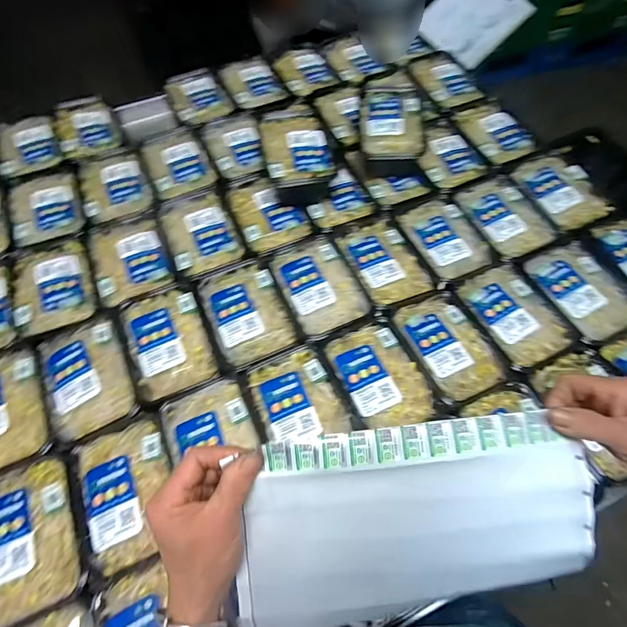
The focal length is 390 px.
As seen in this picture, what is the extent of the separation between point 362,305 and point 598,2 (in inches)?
82.86

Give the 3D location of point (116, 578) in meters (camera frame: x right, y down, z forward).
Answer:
(-0.228, 0.308, 0.442)

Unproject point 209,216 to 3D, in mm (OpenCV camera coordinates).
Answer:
(-181, -167, 713)

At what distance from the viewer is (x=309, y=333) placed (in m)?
0.593

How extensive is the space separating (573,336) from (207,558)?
1.876 ft

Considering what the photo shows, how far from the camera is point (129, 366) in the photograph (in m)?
0.572

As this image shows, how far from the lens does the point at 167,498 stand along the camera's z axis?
0.260 meters

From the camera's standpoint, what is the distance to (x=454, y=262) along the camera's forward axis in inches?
25.50

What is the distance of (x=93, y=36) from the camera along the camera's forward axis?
1.665 metres

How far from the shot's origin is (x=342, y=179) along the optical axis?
0.736 meters

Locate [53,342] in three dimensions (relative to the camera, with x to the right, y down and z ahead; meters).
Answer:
(-0.385, 0.046, 0.598)

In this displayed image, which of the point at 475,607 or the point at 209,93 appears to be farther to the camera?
the point at 209,93

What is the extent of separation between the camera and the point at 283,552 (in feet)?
0.960

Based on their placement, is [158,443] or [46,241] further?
[46,241]

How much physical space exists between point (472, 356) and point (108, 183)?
2.277 feet

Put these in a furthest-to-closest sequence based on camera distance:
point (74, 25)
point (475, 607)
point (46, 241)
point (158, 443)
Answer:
point (74, 25), point (46, 241), point (475, 607), point (158, 443)

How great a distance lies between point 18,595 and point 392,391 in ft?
1.624

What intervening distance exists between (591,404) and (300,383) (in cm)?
34.5

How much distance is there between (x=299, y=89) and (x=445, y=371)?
68.6cm

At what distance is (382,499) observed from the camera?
0.297 m

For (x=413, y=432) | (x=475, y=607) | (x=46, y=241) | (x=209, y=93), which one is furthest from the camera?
(x=209, y=93)

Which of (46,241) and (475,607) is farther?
(46,241)

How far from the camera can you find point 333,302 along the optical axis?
0.613 meters
